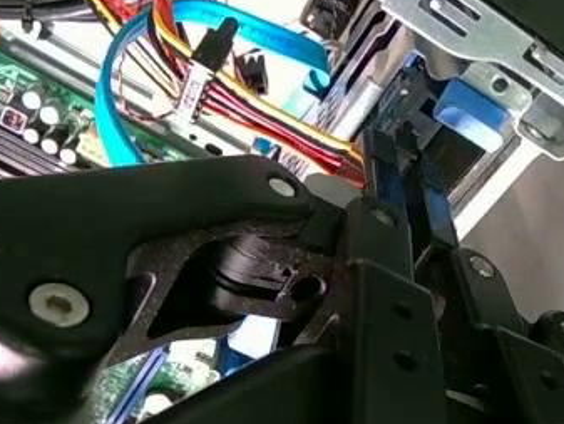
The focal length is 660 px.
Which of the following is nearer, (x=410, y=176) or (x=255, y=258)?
(x=255, y=258)

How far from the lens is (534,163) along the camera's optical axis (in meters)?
0.274

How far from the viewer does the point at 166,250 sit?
0.093 meters

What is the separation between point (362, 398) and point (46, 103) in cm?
27.5

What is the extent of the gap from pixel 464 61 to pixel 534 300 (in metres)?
0.118

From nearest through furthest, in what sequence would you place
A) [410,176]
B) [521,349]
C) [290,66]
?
[521,349] → [410,176] → [290,66]

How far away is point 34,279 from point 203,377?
1.111ft

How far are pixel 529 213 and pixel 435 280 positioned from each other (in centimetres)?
15.2

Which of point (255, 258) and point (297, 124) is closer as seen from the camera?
point (255, 258)

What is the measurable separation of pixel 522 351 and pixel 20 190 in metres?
0.072

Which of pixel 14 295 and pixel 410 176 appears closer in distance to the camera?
pixel 14 295

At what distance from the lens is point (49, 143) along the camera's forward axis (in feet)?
1.030

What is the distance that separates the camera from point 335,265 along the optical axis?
111 millimetres

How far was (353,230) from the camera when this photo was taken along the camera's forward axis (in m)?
0.112

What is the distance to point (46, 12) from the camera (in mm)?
254

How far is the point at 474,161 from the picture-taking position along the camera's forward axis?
16.0 centimetres

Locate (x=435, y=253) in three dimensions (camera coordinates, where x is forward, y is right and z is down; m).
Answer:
(0.129, 0.031, 0.008)

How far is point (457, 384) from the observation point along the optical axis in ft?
0.336

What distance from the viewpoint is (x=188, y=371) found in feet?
1.302

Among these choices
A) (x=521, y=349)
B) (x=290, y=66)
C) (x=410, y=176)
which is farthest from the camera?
(x=290, y=66)

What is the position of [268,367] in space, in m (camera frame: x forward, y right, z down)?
(0.083, -0.002, 0.020)

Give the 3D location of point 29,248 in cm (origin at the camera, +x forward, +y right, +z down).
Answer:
(7.7, -2.8, 0.4)

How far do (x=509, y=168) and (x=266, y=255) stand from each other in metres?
0.079
